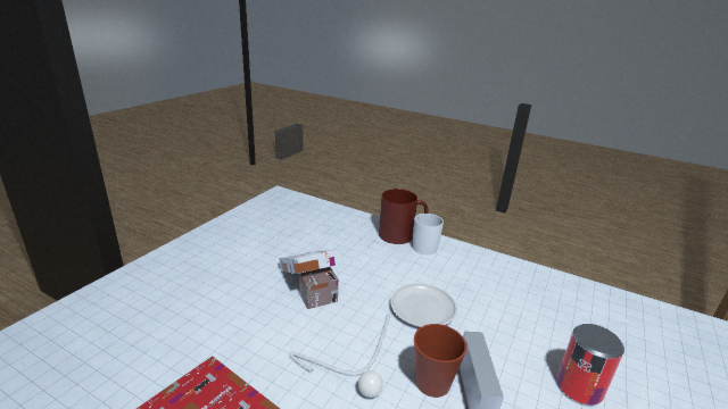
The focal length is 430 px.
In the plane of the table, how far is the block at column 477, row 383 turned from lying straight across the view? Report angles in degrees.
Roughly 89°
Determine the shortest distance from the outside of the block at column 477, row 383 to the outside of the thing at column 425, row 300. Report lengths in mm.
Roughly 73 mm
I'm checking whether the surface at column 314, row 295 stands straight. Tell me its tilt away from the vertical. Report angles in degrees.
Roughly 0°
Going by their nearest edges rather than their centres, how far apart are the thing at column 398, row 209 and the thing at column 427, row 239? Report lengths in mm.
Roughly 11 mm
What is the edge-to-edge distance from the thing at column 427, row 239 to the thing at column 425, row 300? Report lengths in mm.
Roughly 136 mm
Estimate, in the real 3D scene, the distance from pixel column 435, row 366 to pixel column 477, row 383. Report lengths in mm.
Roughly 65 mm
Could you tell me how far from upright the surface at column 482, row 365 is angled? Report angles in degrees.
Roughly 90°
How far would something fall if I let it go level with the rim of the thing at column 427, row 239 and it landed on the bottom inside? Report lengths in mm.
Roughly 79 mm
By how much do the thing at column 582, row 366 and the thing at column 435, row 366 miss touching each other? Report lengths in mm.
Roughly 168 mm
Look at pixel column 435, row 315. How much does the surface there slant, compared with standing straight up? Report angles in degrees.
Roughly 90°
